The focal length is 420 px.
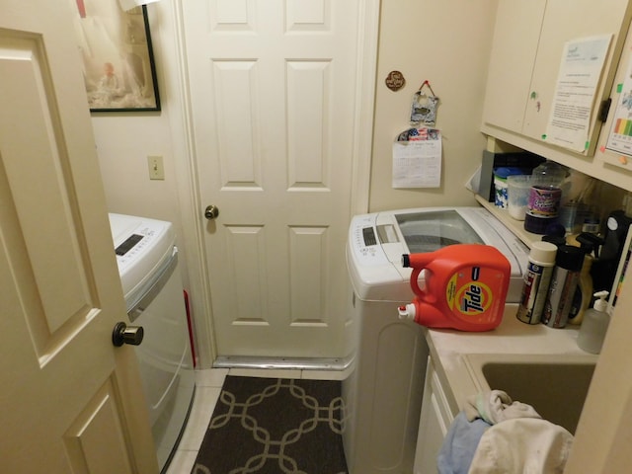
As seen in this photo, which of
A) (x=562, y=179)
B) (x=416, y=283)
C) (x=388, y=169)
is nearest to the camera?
(x=416, y=283)

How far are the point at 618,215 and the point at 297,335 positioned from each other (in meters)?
1.64

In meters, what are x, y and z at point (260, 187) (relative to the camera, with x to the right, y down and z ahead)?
(-0.27, -0.24, 2.04)

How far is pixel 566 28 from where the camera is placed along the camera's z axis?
3.53ft

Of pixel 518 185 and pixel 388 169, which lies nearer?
pixel 518 185

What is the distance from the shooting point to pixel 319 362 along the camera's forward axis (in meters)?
2.35

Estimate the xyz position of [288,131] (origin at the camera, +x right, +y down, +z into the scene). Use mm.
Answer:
(-126, -490, 1936)

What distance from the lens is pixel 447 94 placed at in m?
1.75

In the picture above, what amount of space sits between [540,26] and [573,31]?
198 millimetres

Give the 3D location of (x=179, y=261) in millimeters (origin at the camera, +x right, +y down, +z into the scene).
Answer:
(-691, 122, 2102)

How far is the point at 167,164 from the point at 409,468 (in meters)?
1.67

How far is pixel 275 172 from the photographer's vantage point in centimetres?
200

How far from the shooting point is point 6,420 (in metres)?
0.64

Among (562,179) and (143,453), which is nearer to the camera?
(143,453)

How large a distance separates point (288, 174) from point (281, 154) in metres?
0.10

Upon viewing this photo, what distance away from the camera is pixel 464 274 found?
1.13 m

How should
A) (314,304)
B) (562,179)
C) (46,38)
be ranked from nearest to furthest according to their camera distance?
1. (46,38)
2. (562,179)
3. (314,304)

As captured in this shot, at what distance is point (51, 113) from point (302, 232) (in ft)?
4.70

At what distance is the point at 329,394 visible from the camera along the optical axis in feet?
7.03

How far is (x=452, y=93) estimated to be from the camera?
1.75 meters

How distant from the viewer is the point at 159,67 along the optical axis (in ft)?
5.91

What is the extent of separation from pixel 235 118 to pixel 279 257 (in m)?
0.72
